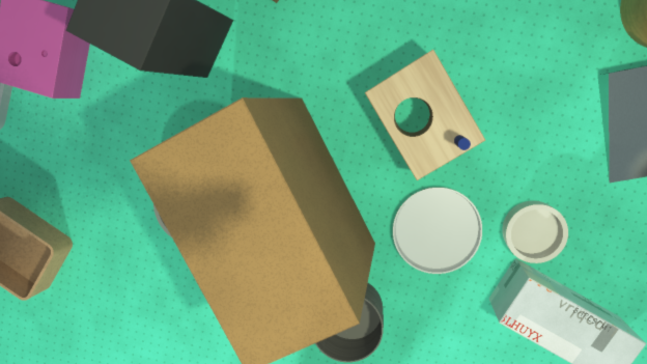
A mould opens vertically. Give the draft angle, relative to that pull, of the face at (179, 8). 0°.
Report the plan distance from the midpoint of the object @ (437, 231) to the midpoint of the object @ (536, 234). 8.6 centimetres.
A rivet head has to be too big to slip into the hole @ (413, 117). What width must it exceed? 3.1 centimetres.
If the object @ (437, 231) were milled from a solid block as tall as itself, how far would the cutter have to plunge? 1.0 centimetres.
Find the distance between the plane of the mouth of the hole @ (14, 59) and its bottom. 1.0 centimetres.
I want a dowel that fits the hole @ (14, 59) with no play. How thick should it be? 1.3 centimetres.
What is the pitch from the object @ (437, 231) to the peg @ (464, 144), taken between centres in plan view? 8.7 centimetres.
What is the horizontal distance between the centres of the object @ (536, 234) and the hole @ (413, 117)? 15.2 centimetres.
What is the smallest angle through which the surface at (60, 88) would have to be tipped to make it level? 90°.
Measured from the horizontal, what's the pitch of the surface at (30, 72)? 0°.
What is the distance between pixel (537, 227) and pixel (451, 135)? 14.1 centimetres.
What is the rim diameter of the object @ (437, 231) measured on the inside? 7.8 centimetres.
